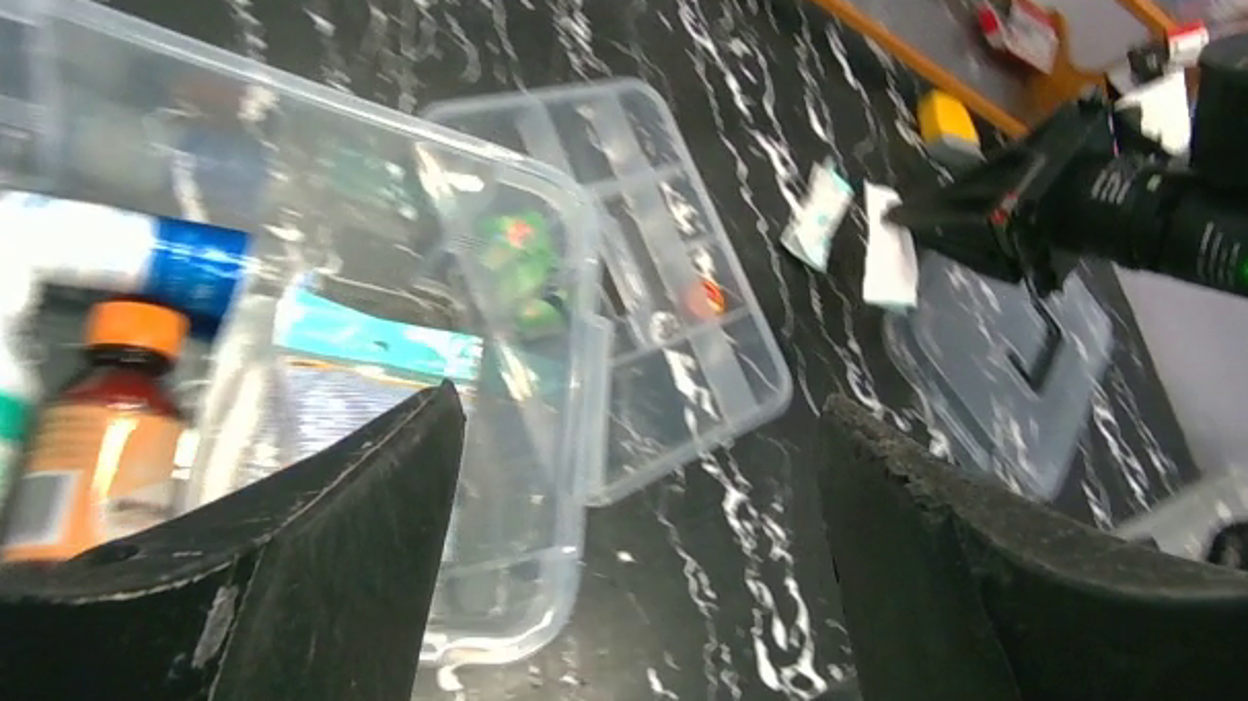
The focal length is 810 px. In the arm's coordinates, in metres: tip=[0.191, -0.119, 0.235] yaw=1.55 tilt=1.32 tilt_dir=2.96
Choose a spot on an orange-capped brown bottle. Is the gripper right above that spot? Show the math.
Orange-capped brown bottle: at (93, 488)
Spot straight below the gripper: (338, 534)
Offset right in the image ≈ -0.086 m
Offset up in the image ≈ 0.002 m
Image right, in the arm's axes = (cos(yaw), sin(yaw)) = (cos(1.55), sin(1.55)) = (0.021, 1.000)
Image up, in the arm's axes = (-sin(yaw), cos(yaw)) = (-1.000, 0.021)
Move = offset right * image right + offset up * image up = -0.086 * (0.021, 1.000) + 0.002 * (-1.000, 0.021) = (-0.004, -0.086) m
New position = tip + move = (0.191, -0.119) + (-0.004, -0.086) = (0.187, -0.205) m
Distance to move = sqrt((-0.004)^2 + (-0.086)^2) = 0.086 m
Lined up (within 0.02 m)? 0.086 >= 0.02, so no
